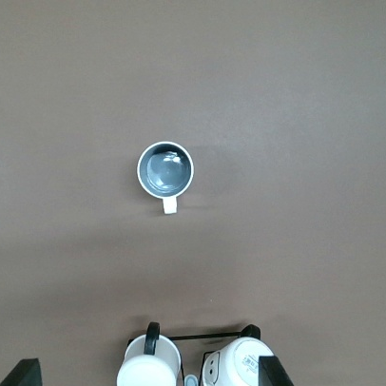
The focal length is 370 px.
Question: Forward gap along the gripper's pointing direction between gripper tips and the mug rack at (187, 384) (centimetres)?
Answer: 35.6 cm

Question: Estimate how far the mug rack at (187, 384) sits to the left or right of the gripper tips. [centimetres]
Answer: right by 3.4 cm

